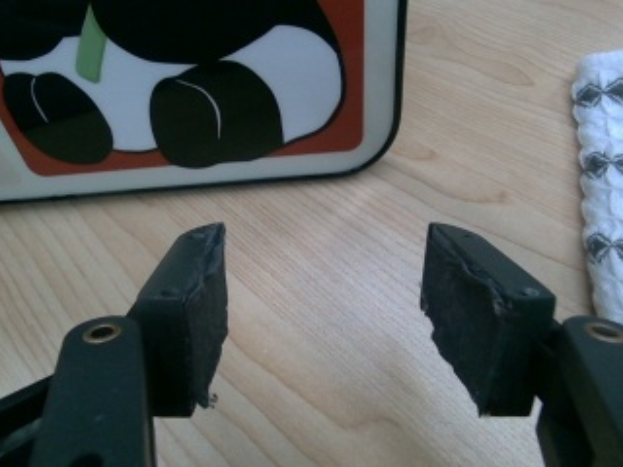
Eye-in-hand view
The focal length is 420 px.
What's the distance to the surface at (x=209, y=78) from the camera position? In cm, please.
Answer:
14.6 centimeters
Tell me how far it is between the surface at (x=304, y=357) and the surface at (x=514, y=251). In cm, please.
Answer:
8.7 centimeters
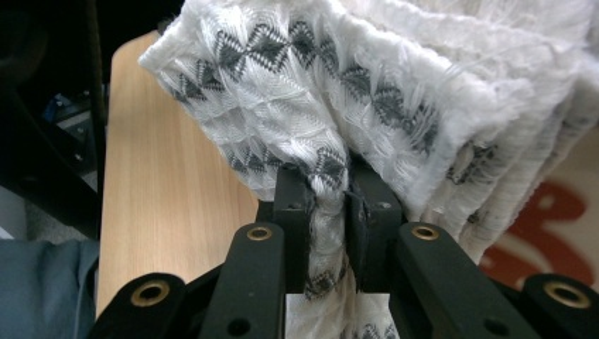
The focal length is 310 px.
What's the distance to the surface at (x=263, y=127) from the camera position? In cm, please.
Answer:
8.9 centimeters
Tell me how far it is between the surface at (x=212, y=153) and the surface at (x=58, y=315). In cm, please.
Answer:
16.9 centimeters
